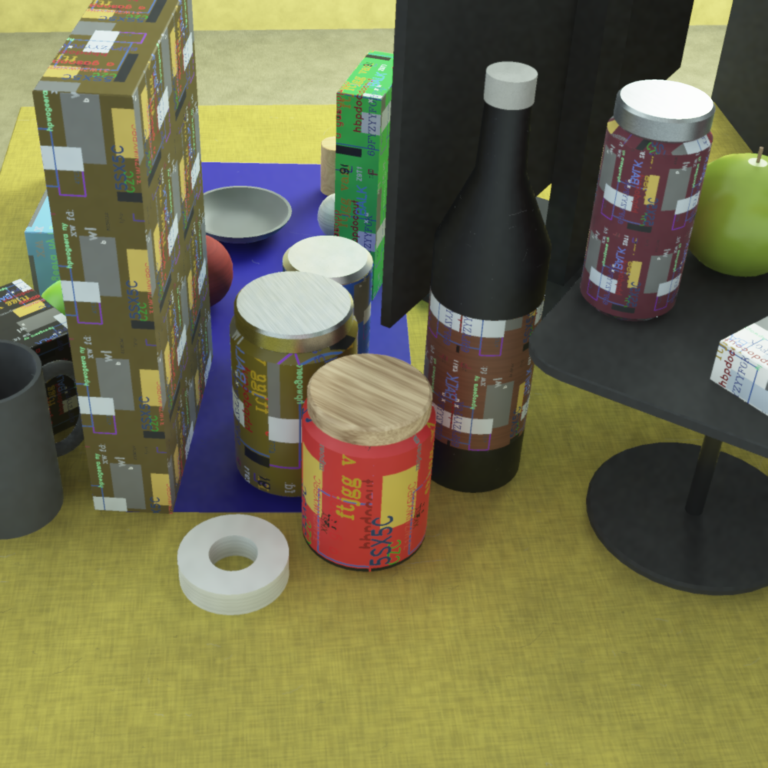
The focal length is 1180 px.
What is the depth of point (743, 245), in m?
0.74
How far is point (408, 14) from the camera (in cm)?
69.1
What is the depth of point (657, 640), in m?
0.74
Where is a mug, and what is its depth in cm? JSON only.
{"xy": [29, 441], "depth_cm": 75.7}
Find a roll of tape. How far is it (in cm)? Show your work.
Pixel: (236, 584)
Opposite edges: (178, 564), (288, 564)
Span in pixels = 288 - 178 = 110 px
Physical span: about 7.0 cm
Depth = focal length * physical span / span in pixels = 1180 * 7.0 / 110 = 75.1 cm
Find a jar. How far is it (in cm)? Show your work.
Pixel: (647, 198)
Opposite edges: (627, 320), (668, 81)
Span in pixels = sqrt((668 - 627)^2 + (320 - 81)^2) = 242 px
Physical span: about 14.3 cm
Depth = focal length * physical span / span in pixels = 1180 * 14.3 / 242 = 69.7 cm
